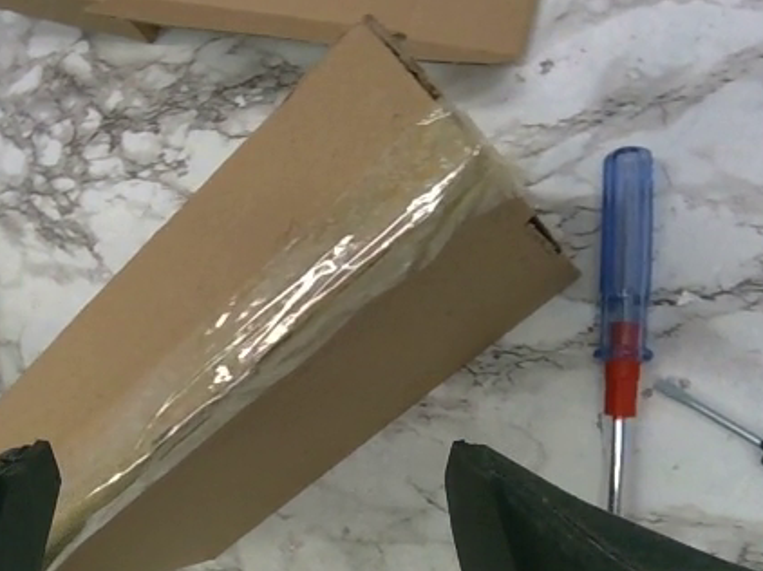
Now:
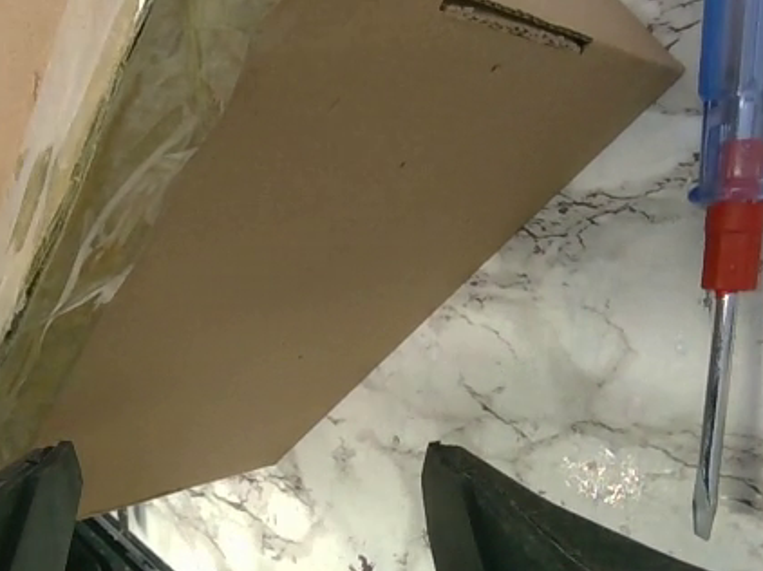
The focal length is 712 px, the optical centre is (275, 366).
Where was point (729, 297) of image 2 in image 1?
[620, 421]
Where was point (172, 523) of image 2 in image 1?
out of view
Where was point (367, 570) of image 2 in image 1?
out of view
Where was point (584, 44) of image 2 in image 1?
[558, 252]
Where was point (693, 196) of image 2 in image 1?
[597, 354]
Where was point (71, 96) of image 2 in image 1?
[347, 242]
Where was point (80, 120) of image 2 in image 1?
[355, 258]
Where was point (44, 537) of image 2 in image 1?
on the gripper
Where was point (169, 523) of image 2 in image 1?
out of view
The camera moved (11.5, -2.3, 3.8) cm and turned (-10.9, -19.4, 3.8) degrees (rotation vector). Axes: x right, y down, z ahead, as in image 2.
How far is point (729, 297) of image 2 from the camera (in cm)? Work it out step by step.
Match in image 1: (620, 421)
Lens distortion: small
Without the rotation = (620, 421) rotated by (10.9, 19.4, -3.8) degrees = (997, 241)
Parallax in x = 997 - 729 = 268 px
Pixels from centre = 997 - 275 = 722 px
Depth = (focal length × move right - pixels from centre × move ahead) / parallax = (712 × 11.5 - 722 × 3.8) / 268 = (8188 - 2743.6) / 268 = 5444.4 / 268 = 20.3 cm
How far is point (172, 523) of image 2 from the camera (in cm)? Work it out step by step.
Match in image 1: out of view, so can't triangulate
Estimated depth ≈ 48.6 cm
